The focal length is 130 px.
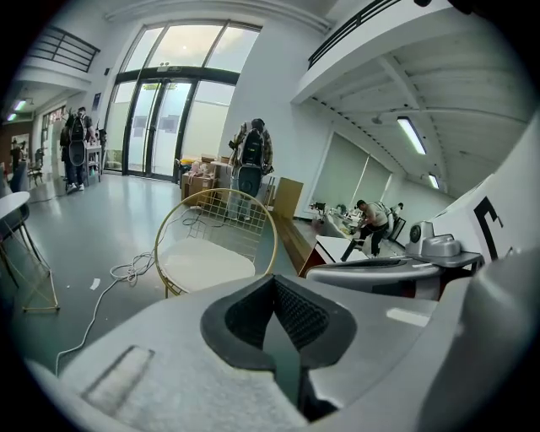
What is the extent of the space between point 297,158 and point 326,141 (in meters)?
0.861

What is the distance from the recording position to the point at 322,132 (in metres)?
2.500

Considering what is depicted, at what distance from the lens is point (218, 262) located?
19.36 inches

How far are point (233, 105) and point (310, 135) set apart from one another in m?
1.707

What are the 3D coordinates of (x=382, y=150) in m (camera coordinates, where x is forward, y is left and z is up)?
(2.910, -3.401, 1.990)

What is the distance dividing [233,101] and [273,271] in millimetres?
2942

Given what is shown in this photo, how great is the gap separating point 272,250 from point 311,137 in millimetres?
2544

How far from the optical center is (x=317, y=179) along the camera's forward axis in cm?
296.1

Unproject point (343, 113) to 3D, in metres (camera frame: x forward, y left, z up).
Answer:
(2.166, -1.619, 2.283)

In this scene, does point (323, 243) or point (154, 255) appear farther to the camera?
point (323, 243)

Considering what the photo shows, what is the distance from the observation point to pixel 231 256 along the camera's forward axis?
1.826 feet

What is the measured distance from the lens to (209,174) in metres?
1.977

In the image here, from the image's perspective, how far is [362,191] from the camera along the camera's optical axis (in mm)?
3518

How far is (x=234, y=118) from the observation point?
207.4cm

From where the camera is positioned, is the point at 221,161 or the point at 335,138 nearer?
the point at 221,161

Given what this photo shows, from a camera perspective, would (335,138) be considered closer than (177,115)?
No

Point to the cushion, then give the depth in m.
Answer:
[203, 264], 0.456 m

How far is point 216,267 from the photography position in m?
0.468
